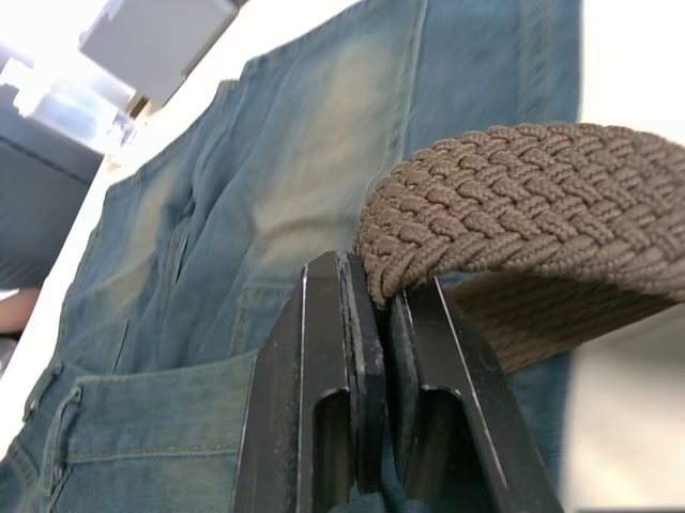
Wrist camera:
| distance camera to the braided belt near [513, 203] | 6.6 centimeters |
| Euclidean the spot at pixel [87, 462]–the braided belt near [513, 203] | 28.5 centimeters |
| camera range to the spot at pixel [31, 453] | 35.4 centimeters |
| viewer distance to the spot at pixel [572, 463] | 10.2 centimeters |
| the spot at pixel [82, 404] distance to camera | 27.2 centimeters |
| range to the spot at pixel [87, 462] | 24.2 centimeters |
